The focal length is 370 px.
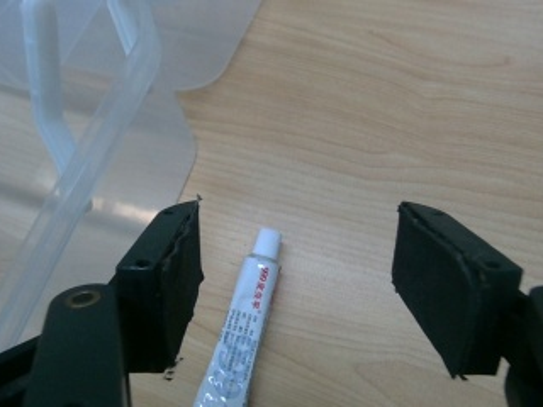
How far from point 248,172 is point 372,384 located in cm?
14.2

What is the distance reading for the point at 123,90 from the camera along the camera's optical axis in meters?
0.14

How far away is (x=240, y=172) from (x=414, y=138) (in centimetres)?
11.6

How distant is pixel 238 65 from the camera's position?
10.65 inches

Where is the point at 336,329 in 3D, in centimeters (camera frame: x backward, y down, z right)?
(-20.4, 7.0, 3.6)

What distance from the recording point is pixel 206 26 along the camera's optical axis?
285mm

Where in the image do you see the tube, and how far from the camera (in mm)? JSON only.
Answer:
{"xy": [241, 331], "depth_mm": 191}

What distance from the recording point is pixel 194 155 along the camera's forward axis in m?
0.24

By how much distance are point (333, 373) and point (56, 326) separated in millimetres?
168

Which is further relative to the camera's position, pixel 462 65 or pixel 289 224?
pixel 462 65

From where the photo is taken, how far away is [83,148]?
136 mm

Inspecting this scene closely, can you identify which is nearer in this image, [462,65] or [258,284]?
[258,284]

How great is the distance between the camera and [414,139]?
0.793 ft

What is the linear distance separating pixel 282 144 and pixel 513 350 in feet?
0.63

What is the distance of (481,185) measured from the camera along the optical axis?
0.23m

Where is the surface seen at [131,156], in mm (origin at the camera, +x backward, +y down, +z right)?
(-246, -31, -94)

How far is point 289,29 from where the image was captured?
0.916 feet

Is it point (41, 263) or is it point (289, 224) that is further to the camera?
point (289, 224)
